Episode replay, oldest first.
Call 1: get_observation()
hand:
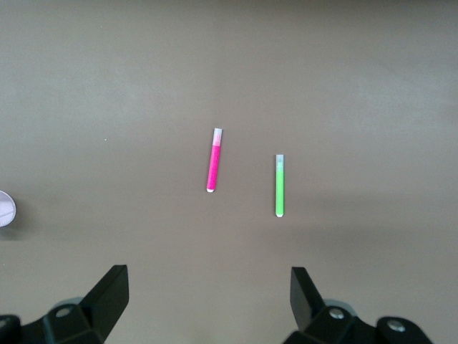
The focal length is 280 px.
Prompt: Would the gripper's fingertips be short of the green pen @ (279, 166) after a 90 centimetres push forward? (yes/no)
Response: no

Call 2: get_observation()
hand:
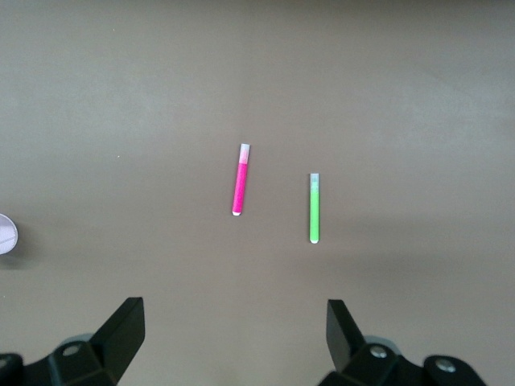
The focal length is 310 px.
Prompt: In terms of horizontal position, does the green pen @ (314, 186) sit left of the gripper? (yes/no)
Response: no

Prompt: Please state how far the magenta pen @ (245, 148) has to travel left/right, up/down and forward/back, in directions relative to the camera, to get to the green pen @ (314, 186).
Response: right: 12.6 centimetres, then down: 7.0 centimetres, then forward: 0.9 centimetres

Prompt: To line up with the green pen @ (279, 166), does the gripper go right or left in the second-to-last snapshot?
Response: right

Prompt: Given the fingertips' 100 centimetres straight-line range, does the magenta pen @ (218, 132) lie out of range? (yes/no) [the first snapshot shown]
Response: no

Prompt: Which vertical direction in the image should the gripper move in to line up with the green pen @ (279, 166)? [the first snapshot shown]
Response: up

